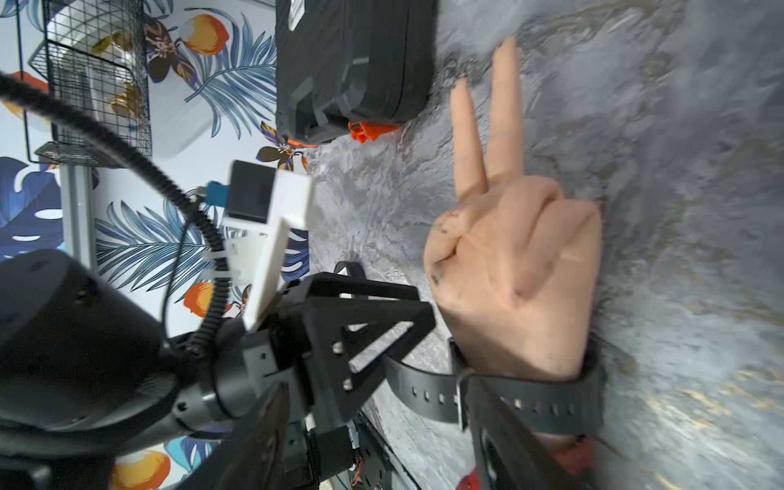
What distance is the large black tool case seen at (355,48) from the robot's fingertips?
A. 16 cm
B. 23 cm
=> B
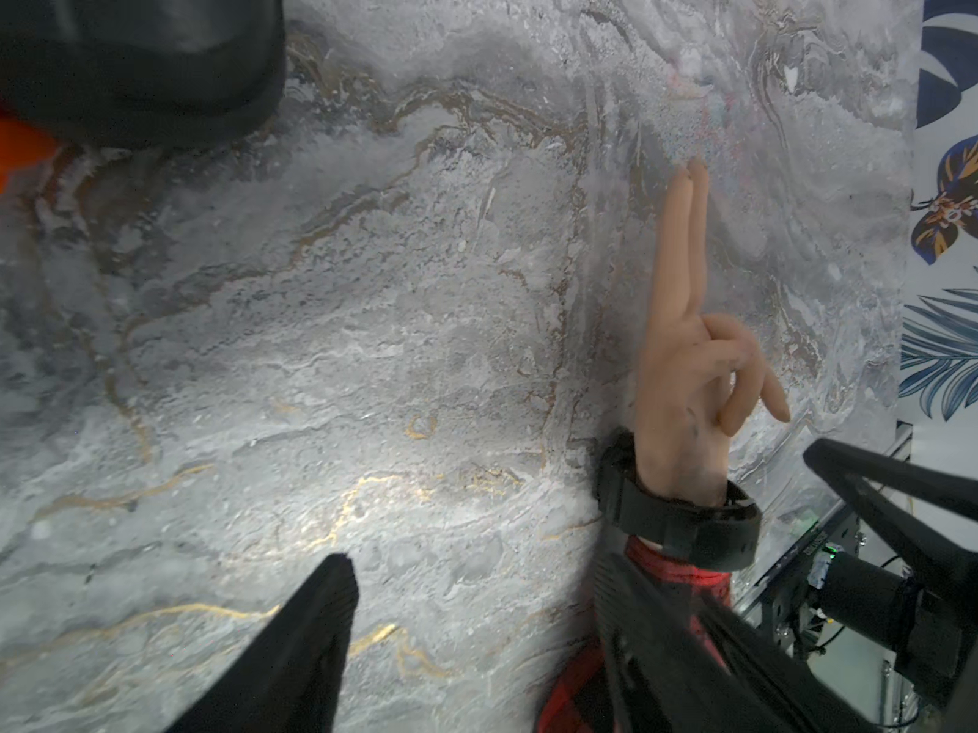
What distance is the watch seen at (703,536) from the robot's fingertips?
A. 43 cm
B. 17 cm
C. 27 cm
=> B
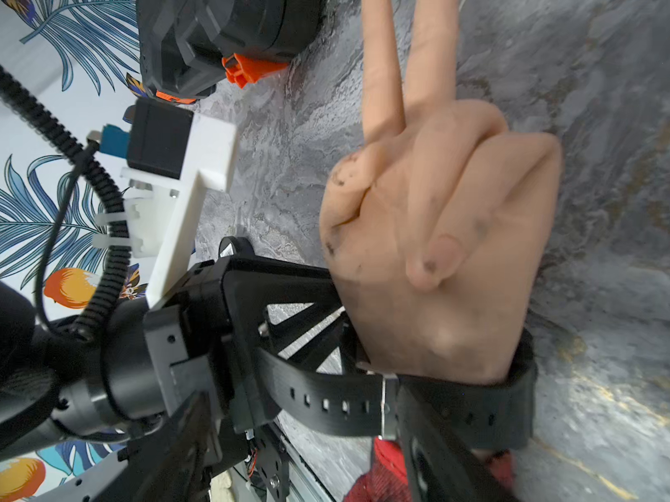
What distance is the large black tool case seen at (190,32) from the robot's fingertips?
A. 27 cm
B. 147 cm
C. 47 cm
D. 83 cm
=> A
